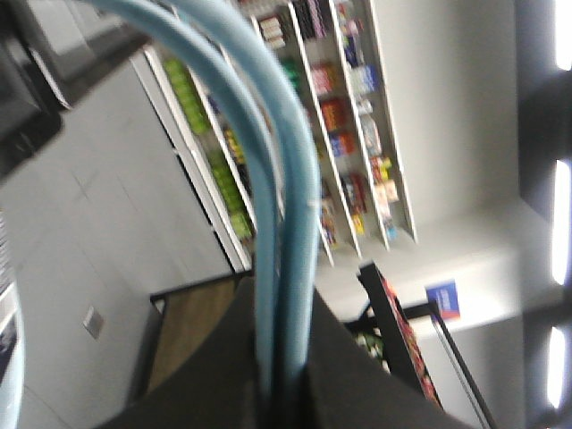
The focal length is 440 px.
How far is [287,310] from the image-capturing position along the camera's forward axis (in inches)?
3.36

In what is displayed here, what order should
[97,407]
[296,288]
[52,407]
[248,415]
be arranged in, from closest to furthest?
1. [248,415]
2. [296,288]
3. [52,407]
4. [97,407]

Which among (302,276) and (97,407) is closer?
(302,276)

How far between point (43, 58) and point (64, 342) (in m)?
1.47

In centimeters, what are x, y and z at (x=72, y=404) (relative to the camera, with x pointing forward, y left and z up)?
(174.7, 79.1, -82.1)

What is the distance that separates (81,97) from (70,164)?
5.454 ft

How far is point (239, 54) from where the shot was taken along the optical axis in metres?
0.07

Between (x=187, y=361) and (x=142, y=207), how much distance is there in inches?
118.01

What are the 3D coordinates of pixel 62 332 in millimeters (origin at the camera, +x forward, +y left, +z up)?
(1814, 865, -561)

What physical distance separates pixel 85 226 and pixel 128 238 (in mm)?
419

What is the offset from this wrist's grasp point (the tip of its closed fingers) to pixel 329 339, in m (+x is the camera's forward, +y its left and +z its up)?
(-0.036, -0.010, 0.002)

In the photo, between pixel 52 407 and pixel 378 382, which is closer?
pixel 378 382

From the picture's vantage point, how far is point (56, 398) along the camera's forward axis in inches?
65.95

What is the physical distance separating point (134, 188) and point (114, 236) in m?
0.52

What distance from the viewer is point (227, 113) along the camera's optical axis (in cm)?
8.4

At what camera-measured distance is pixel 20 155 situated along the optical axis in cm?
58.1

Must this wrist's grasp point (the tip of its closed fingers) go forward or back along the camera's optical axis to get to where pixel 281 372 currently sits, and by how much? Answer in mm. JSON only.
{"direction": "back", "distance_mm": 39}

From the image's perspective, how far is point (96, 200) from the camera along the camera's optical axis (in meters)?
2.40

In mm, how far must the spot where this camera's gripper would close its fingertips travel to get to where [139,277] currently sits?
2657

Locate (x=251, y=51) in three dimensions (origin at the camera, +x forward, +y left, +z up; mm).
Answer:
(75, 4, 24)

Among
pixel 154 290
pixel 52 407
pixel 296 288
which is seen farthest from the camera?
pixel 154 290

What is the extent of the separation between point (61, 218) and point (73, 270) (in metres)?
0.25

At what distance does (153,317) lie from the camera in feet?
8.58

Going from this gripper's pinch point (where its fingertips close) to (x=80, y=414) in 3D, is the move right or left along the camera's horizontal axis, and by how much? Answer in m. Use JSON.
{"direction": "left", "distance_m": 0.772}

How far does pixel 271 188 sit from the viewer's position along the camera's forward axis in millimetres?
82

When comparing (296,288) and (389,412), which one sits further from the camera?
(296,288)

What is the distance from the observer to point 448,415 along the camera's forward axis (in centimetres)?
6.2
